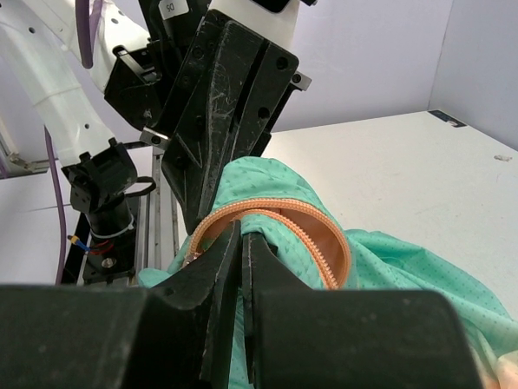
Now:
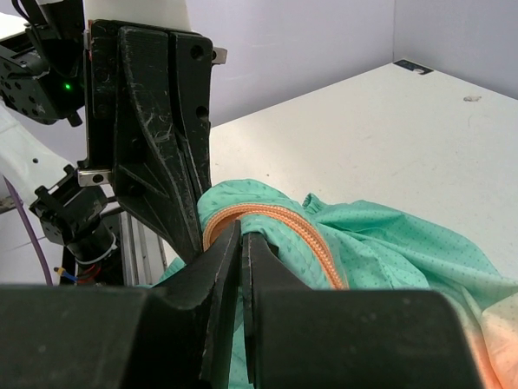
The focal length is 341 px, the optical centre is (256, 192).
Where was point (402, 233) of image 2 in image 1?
[419, 268]
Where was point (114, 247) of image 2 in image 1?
[131, 227]
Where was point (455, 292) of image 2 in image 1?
[470, 335]
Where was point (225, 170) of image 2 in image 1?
hidden
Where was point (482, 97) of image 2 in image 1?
[513, 159]
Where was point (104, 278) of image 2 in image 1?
[115, 255]
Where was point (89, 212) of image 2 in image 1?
[121, 187]
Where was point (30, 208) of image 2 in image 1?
[64, 171]
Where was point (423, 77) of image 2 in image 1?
[456, 130]
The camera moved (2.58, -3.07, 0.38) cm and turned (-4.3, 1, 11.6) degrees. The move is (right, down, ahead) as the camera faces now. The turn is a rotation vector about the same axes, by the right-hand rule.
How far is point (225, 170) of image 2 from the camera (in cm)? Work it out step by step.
Same point in image 1: hidden, so can't triangulate
Depth by eye ≈ 65.7 cm
